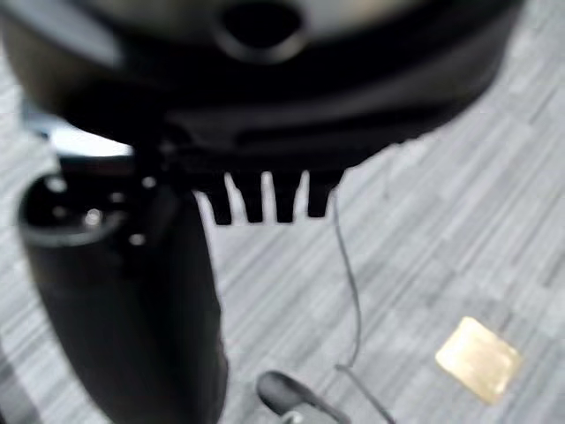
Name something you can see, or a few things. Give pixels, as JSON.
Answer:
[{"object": "small brass floor plate", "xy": [477, 358]}]

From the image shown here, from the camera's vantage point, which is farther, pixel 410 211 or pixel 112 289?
pixel 410 211

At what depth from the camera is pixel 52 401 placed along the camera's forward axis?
60.1cm

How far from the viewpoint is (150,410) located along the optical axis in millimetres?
87

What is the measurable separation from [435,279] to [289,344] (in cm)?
40.7

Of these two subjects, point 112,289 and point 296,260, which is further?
point 296,260

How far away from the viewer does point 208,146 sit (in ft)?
0.202

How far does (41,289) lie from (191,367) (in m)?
0.050

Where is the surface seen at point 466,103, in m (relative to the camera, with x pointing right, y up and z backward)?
(0.043, 0.028, -0.063)

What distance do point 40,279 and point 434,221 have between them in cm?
83.2

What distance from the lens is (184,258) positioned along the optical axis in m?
0.079

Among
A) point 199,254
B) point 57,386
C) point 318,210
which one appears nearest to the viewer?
point 199,254

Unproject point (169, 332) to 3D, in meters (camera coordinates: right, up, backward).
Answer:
(-0.033, -0.033, -0.079)

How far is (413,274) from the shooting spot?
69.1 cm

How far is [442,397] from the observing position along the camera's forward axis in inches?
23.72

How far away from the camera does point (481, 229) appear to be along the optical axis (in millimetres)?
735

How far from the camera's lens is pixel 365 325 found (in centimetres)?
64.6

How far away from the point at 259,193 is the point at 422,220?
744mm
